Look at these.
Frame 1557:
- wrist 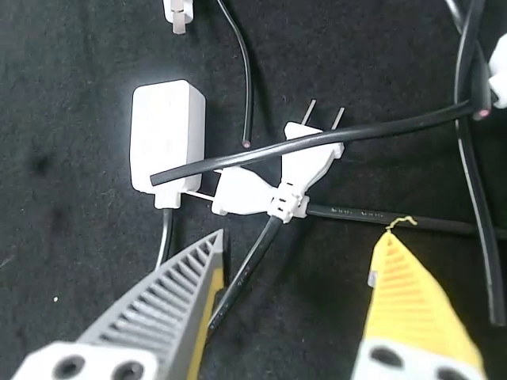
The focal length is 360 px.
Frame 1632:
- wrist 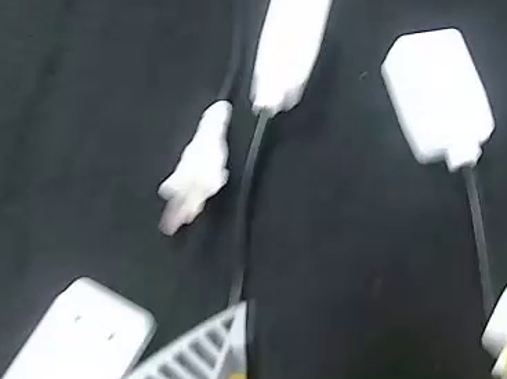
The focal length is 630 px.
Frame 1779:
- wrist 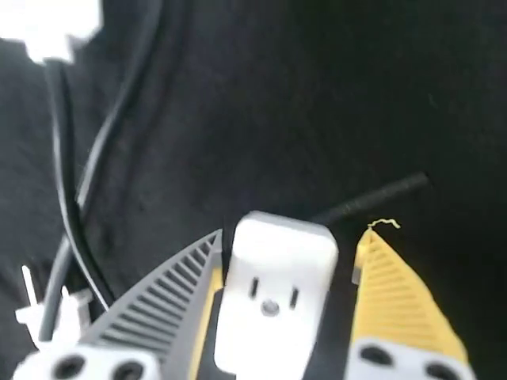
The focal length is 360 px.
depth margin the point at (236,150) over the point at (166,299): 36 mm
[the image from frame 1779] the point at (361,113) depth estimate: 122 mm
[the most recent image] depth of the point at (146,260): 140 mm
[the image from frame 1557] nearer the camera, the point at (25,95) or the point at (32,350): the point at (32,350)
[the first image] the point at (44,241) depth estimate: 195 mm
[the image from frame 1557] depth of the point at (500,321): 115 mm
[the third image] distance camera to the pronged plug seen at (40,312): 142 mm
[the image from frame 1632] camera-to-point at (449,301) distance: 234 mm
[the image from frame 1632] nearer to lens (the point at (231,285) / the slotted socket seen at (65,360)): the slotted socket seen at (65,360)
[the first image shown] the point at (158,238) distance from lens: 173 mm
